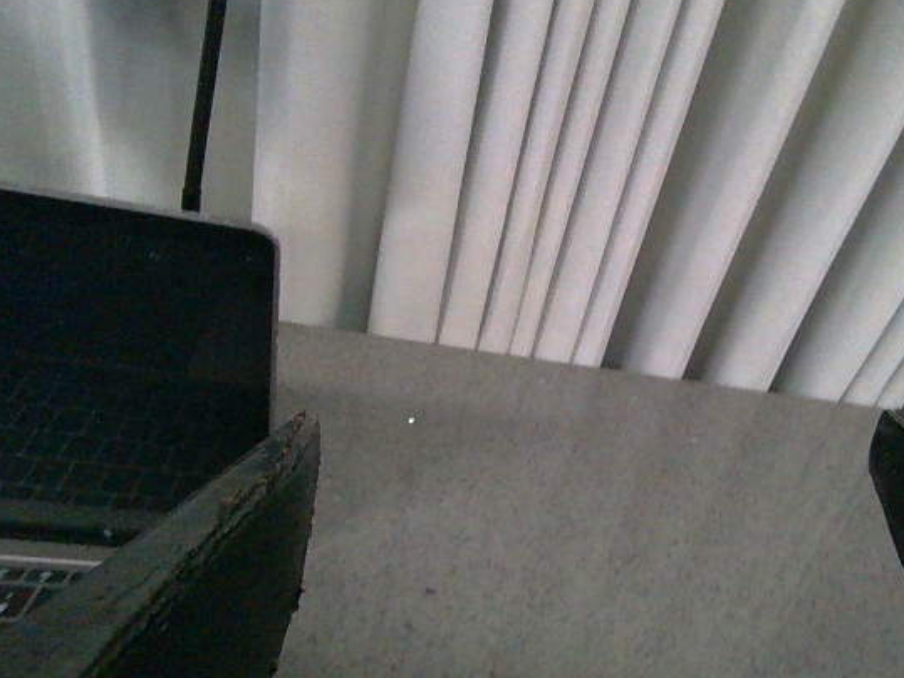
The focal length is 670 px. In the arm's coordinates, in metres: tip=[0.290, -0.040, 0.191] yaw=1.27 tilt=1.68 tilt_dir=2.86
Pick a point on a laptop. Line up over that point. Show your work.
Laptop: at (114, 422)
Going straight down, the gripper lands: below the picture
Gap right in the picture ≈ -0.183 m
Gap up in the picture ≈ 0.186 m
Picture right, in the arm's axes = (cos(yaw), sin(yaw)) = (cos(1.27), sin(1.27)) = (0.296, 0.955)
Picture up, in the arm's axes = (-sin(yaw), cos(yaw)) = (-0.955, 0.296)
Move = gap right × picture right + gap up × picture up = -0.183 × (0.296, 0.955) + 0.186 × (-0.955, 0.296) = (-0.232, -0.120) m
Target = tip + move = (0.290, -0.040) + (-0.232, -0.120) = (0.058, -0.160) m
Distance to move = √((-0.232)² + (-0.120)²) = 0.261 m
Lined up already (within 0.02 m)? 0.261 ≥ 0.02, so no
